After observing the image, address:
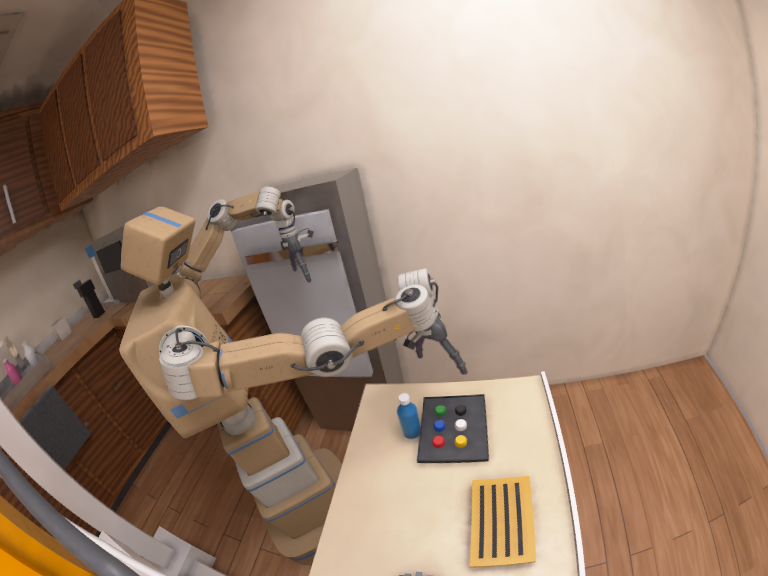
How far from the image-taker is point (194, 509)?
4.265 ft

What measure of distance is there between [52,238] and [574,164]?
3.555m

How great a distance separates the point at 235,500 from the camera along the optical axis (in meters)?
1.379

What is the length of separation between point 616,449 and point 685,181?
1.486 meters

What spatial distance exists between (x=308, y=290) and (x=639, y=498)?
6.341 ft

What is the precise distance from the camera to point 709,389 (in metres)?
1.178

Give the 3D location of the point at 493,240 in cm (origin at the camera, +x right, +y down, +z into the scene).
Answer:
(51.3, -22.2, 137.0)

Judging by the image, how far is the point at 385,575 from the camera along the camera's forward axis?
460 mm

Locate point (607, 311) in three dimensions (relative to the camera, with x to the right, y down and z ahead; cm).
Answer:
(127.0, 13.4, 143.0)

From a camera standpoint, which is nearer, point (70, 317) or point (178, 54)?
point (178, 54)

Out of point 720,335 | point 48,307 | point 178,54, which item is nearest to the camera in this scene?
point 178,54

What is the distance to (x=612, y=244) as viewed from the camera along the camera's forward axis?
1248mm

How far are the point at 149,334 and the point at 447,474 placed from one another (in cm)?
76.9

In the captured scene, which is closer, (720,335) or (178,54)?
(178,54)

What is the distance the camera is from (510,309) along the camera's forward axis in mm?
1535

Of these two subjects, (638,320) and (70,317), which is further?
(70,317)

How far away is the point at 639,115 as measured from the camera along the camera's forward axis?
0.910 metres

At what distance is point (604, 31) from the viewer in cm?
75.9

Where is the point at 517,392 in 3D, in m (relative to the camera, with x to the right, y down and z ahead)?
(0.411, 0.322, 0.851)

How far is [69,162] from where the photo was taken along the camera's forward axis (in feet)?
3.187

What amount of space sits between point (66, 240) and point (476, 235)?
121.82 inches

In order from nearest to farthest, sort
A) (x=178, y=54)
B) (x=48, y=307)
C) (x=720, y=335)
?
(x=178, y=54)
(x=720, y=335)
(x=48, y=307)

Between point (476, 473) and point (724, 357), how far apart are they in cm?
228.1
